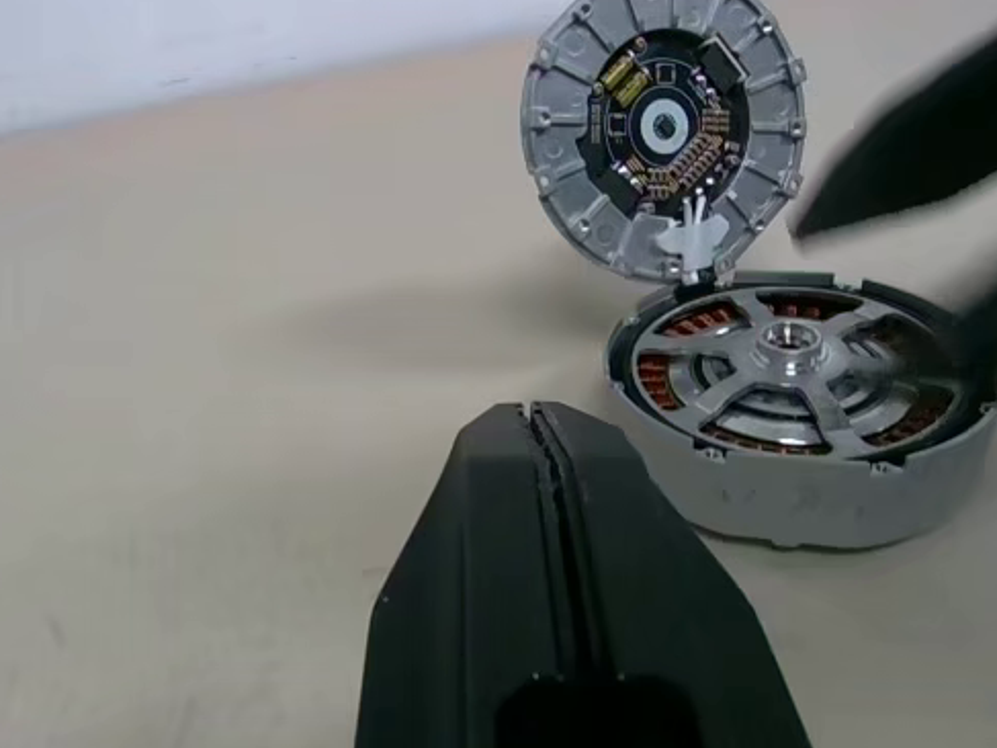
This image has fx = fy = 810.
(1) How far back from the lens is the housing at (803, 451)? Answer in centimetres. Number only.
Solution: 18.2
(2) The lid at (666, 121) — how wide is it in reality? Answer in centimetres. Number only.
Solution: 8.8
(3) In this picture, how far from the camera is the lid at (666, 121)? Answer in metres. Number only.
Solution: 0.234
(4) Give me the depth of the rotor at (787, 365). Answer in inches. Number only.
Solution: 8.3
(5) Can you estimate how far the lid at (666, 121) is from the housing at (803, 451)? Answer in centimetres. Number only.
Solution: 10.6
